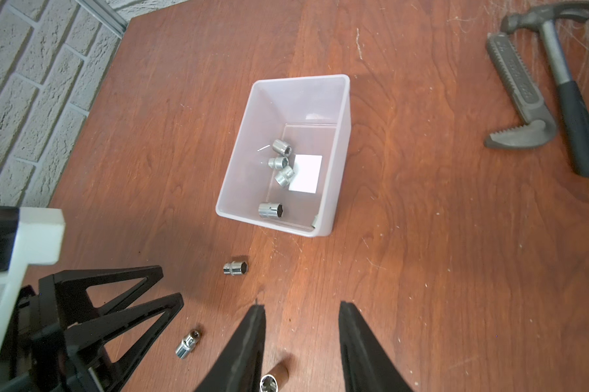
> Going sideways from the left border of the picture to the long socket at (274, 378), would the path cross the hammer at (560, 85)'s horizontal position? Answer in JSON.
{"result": "no"}
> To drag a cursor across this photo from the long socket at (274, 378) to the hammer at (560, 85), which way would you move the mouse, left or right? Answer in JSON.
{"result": "right"}
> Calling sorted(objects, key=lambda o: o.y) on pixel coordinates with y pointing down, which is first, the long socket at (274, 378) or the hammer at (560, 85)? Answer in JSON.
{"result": "the hammer"}
